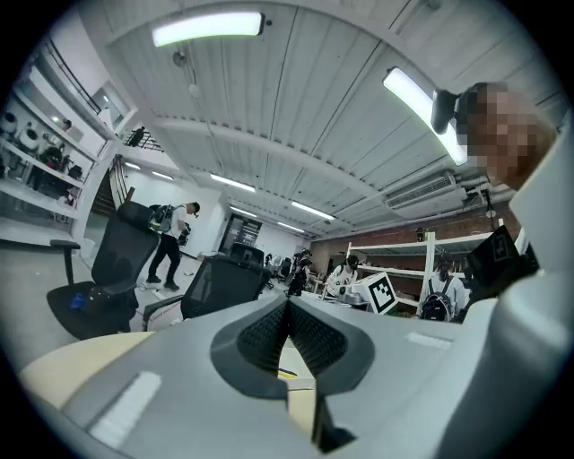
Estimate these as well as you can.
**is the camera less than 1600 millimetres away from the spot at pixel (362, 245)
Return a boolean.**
false

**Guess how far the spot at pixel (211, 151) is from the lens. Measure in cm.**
269.8 centimetres

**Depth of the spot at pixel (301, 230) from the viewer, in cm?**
524.7 centimetres

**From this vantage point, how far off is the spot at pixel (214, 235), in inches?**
184.0 inches

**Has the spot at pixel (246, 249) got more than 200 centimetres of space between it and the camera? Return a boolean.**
false

